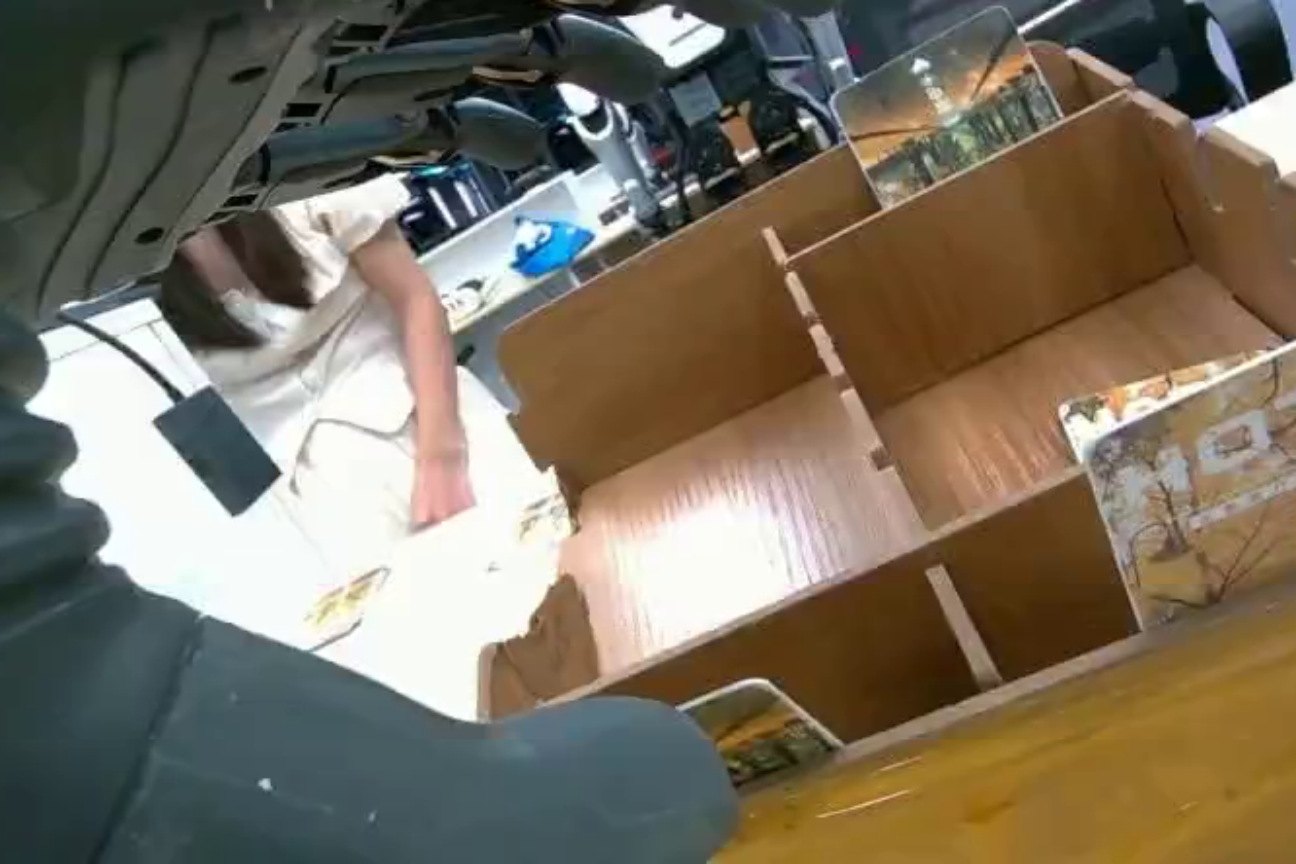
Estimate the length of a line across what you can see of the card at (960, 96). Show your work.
Real size ≈ 5.2 cm
Edge pixels: (855, 152), (1031, 60)
Apparent size = sqrt((1031 - 855)^2 + (152 - 60)^2) = 199 px
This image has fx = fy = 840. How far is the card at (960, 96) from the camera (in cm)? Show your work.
Depth = focal length * real size / apparent size = 840 * 5.2 / 199 = 21.9 cm
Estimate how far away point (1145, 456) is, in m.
0.109
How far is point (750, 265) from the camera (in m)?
0.257
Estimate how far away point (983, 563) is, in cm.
15.1
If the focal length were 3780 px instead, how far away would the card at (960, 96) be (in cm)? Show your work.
Depth = focal length * real size / apparent size = 3780 * 5.2 / 199 = 98.8 cm
